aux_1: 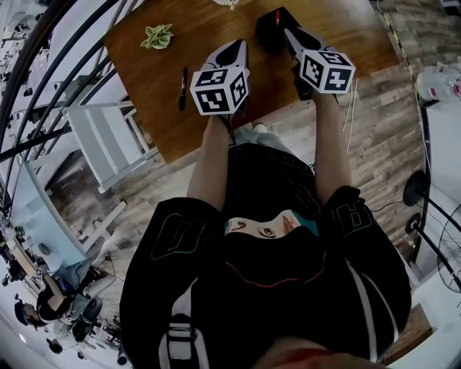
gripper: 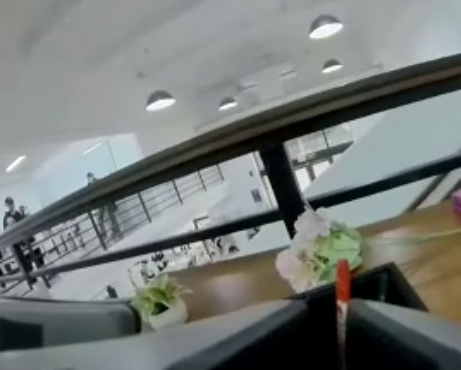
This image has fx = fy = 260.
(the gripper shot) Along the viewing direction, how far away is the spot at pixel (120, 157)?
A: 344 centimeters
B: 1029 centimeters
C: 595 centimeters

C

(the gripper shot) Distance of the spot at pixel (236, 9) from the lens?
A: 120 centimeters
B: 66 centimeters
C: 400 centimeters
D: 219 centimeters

C

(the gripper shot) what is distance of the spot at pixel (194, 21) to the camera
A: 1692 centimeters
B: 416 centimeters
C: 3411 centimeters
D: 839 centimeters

B

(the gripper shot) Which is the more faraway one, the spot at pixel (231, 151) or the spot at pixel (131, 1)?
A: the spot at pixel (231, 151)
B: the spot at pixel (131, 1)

B

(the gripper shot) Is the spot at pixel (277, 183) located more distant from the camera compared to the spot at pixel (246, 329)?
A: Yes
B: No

A

